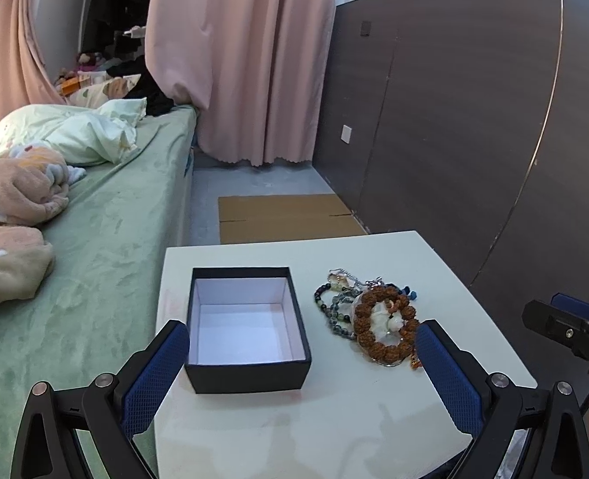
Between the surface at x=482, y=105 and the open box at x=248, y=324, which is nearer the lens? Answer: The open box at x=248, y=324
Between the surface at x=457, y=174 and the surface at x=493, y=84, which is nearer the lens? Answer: The surface at x=493, y=84
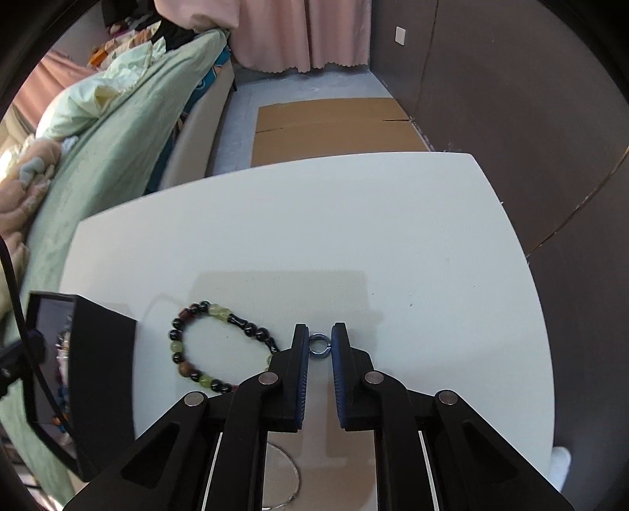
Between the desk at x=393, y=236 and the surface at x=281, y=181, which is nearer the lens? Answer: The desk at x=393, y=236
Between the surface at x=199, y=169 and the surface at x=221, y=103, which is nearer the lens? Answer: The surface at x=199, y=169
